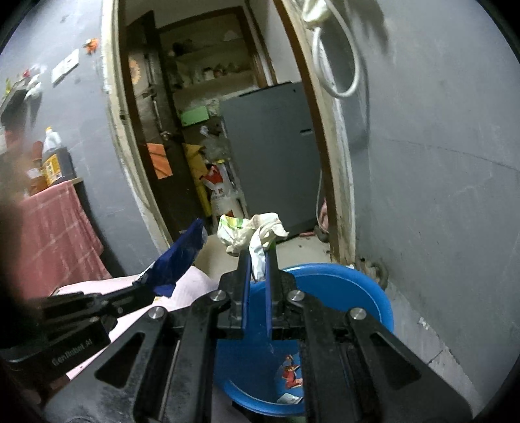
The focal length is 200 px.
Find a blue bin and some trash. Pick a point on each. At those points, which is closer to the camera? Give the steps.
Blue bin: at (340, 291), depth: about 30.7 cm
Trash: at (255, 234), depth: about 12.7 cm
Compare the depths: 12.7 < 30.7
Closer to the camera: trash
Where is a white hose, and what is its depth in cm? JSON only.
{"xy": [317, 40], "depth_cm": 39.4}
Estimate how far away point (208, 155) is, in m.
1.573
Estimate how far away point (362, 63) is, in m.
0.461
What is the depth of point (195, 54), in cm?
146.6
